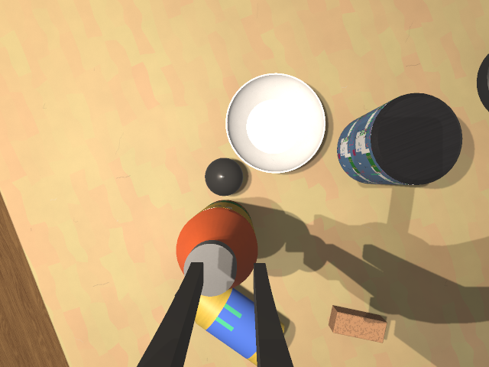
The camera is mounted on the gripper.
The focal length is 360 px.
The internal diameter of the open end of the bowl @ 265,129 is 9.8 centimetres.
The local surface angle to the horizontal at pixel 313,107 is 53°.
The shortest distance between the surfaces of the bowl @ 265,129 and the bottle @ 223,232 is 4.0 centimetres.
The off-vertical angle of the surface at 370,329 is 90°.
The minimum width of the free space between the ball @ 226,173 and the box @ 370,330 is 16.4 centimetres.
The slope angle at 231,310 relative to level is 28°.
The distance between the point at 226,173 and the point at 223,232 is 12.6 centimetres.
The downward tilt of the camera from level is 89°.
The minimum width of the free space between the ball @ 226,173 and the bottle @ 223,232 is 0.5 centimetres.
